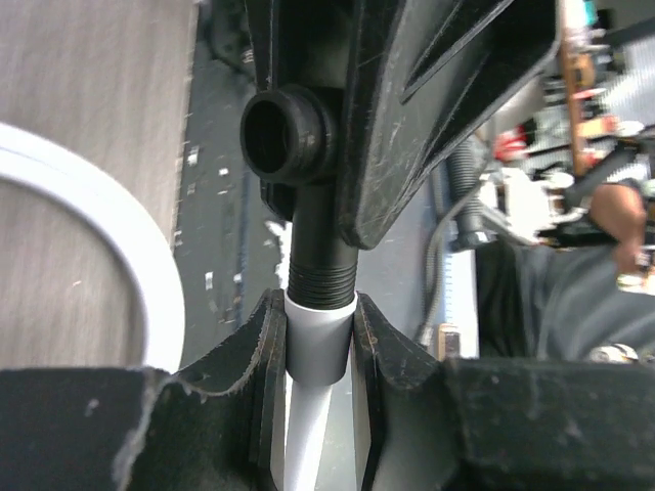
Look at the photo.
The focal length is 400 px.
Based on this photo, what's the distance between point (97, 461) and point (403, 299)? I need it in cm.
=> ~50.8 centimetres
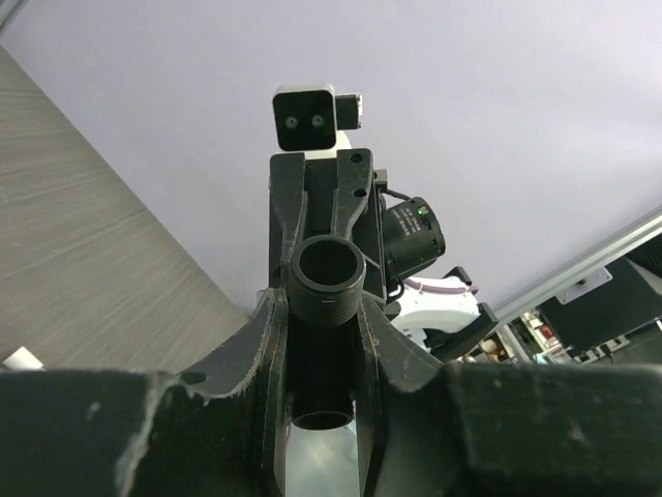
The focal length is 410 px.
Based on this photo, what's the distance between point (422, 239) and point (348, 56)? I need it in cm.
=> ~48.4 centimetres
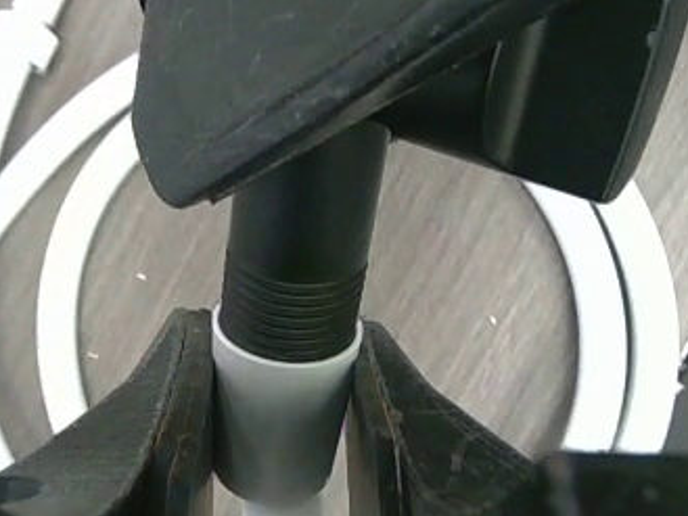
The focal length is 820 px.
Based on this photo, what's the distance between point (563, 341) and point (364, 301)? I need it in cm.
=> ~6.6 centimetres
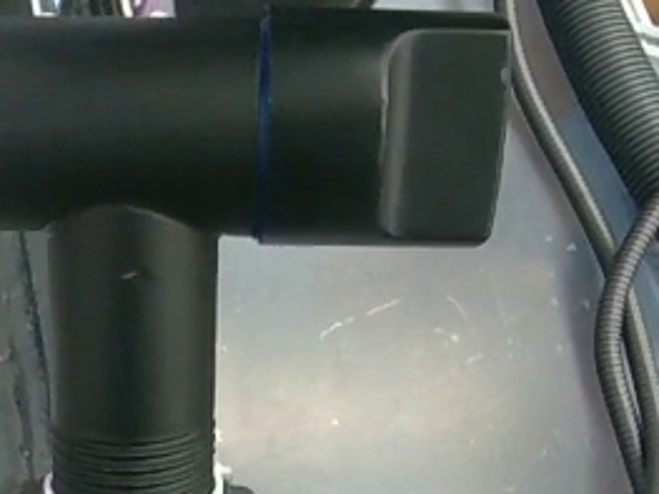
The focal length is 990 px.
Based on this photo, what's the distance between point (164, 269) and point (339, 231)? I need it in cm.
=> ~1.9 centimetres
